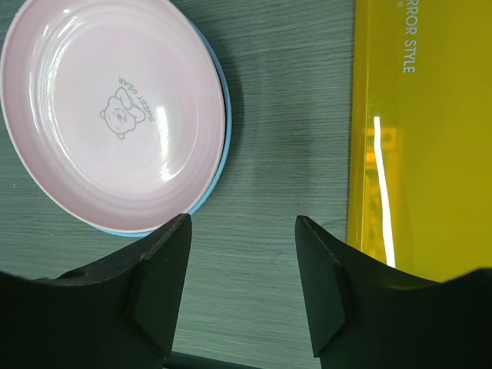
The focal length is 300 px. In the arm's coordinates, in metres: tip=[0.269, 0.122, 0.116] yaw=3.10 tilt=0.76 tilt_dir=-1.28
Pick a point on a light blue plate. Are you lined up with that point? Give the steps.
Light blue plate: at (219, 171)
Spot straight below the gripper: (281, 186)
Offset right in the picture ≈ -0.041 m
Offset up in the picture ≈ 0.014 m
Picture right, in the arm's axes = (cos(yaw), sin(yaw)) = (cos(3.10), sin(3.10)) = (-0.999, 0.042)
Picture up, in the arm's axes = (-sin(yaw), cos(yaw)) = (-0.042, -0.999)
Move = offset right × picture right + offset up × picture up = -0.041 × (-0.999, 0.042) + 0.014 × (-0.042, -0.999) = (0.040, -0.016) m
Goal = tip + move = (0.269, 0.122) + (0.040, -0.016) = (0.309, 0.106) m
Distance to move = √(0.040² + (-0.016)²) = 0.043 m
Lined up (within 0.02 m)? 0.043 ≥ 0.02, so no
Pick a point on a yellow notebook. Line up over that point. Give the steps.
Yellow notebook: at (420, 205)
Spot straight below the gripper: (281, 186)
Offset right in the picture ≈ 0.099 m
Offset up in the picture ≈ -0.005 m
Picture right, in the arm's axes = (cos(yaw), sin(yaw)) = (cos(3.10), sin(3.10)) = (-0.999, 0.042)
Picture up, in the arm's axes = (-sin(yaw), cos(yaw)) = (-0.042, -0.999)
Move = offset right × picture right + offset up × picture up = 0.099 × (-0.999, 0.042) + (-0.005) × (-0.042, -0.999) = (-0.099, 0.009) m
Goal = tip + move = (0.269, 0.122) + (-0.099, 0.009) = (0.170, 0.131) m
Distance to move = √((-0.099)² + 0.009²) = 0.099 m
Lined up to begin with (within 0.02 m)? 0.099 ≥ 0.02, so no
